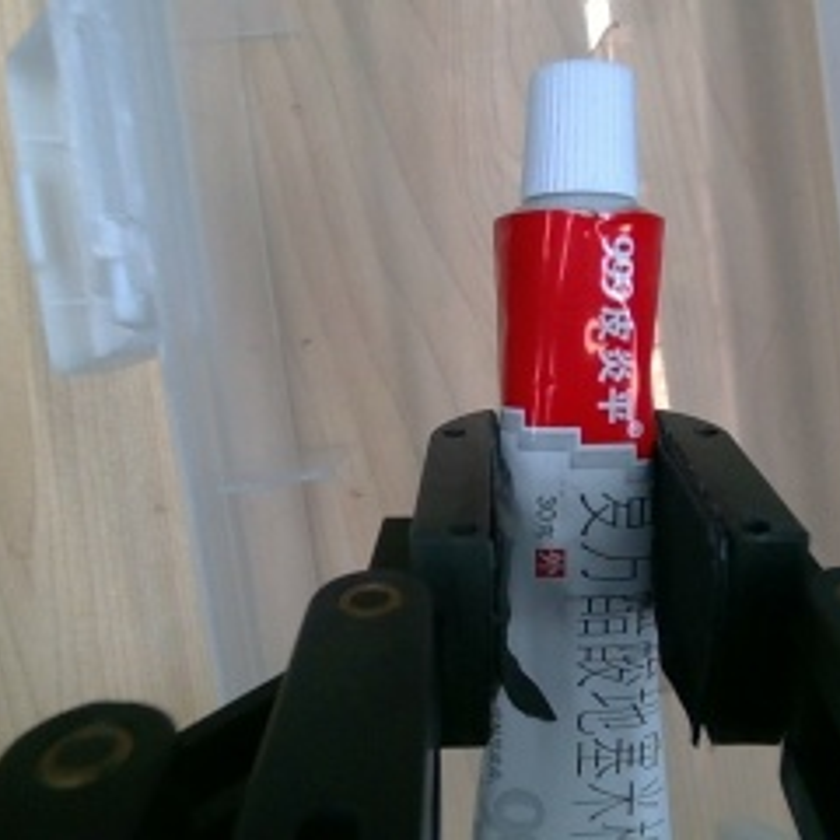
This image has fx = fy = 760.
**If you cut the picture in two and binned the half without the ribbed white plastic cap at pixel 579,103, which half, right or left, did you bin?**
left

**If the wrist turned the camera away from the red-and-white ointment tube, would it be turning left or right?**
left

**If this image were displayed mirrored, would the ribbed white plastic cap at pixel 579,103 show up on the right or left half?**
left

